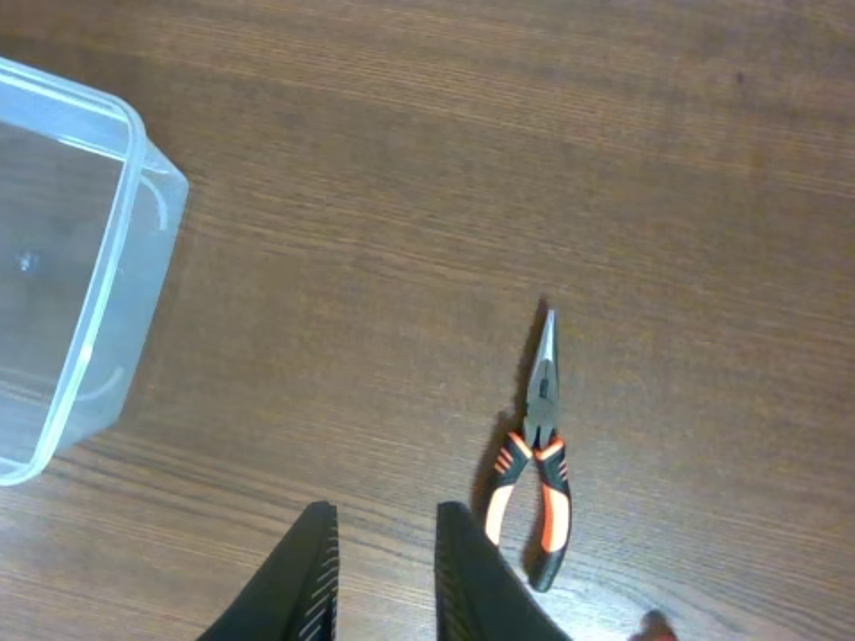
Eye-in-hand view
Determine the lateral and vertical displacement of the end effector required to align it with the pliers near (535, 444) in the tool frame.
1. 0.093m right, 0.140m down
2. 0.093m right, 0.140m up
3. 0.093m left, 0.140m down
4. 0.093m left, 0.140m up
1. 0.093m right, 0.140m down
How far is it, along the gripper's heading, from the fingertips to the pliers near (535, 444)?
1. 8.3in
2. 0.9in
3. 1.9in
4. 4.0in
1. 8.3in
